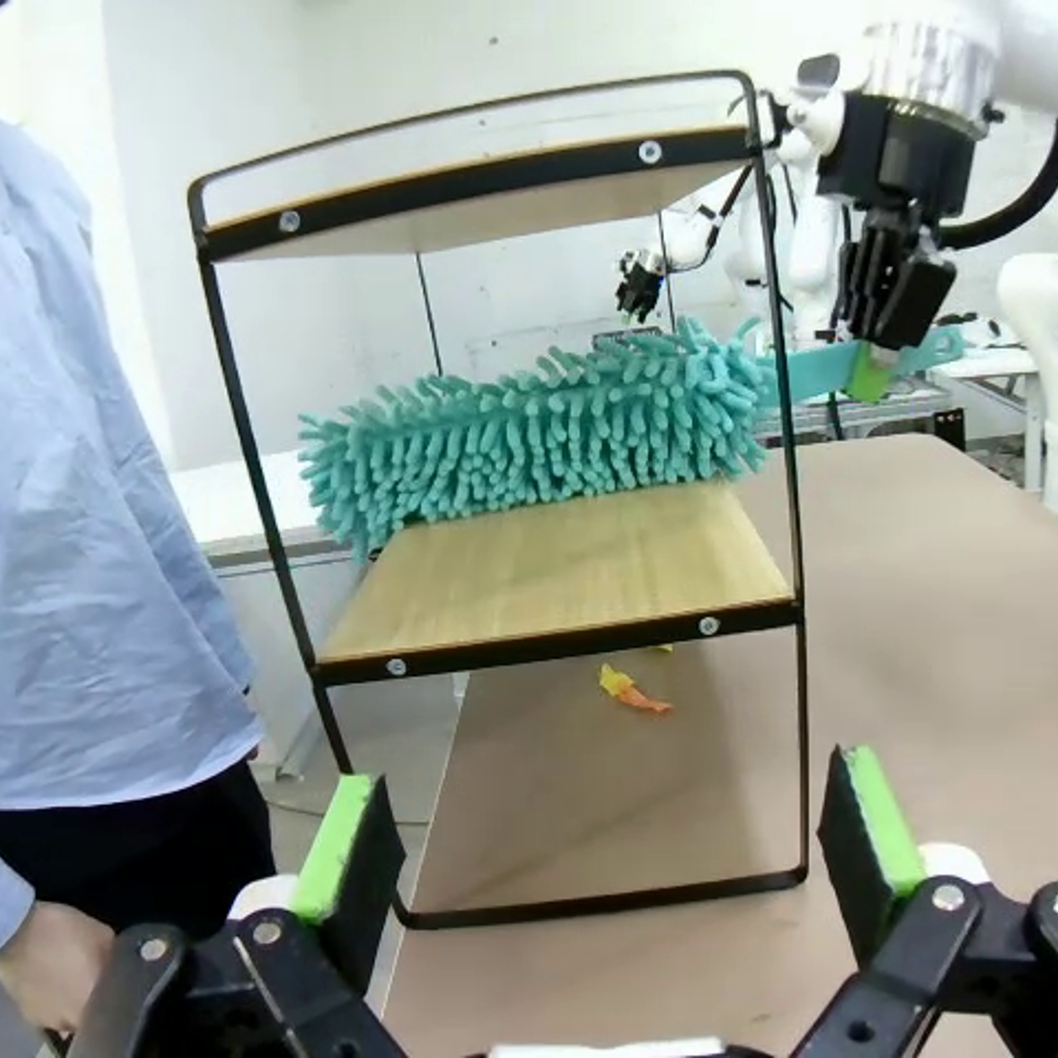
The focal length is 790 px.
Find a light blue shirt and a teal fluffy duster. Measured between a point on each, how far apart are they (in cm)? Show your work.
Light blue shirt: at (42, 655), depth ≈ 39.8 cm
Teal fluffy duster: at (649, 408), depth ≈ 42.9 cm
Difference across the image ≈ 38.0 cm
Depth difference = 42.9 - 39.8 = 3.1 cm
Total distance = sqrt(difference across the image^2 + depth difference^2) = sqrt(38.0^2 + 3.1^2) = 38.1 cm
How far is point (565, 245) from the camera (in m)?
3.218
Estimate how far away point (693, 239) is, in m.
1.870
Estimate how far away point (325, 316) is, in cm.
292.7
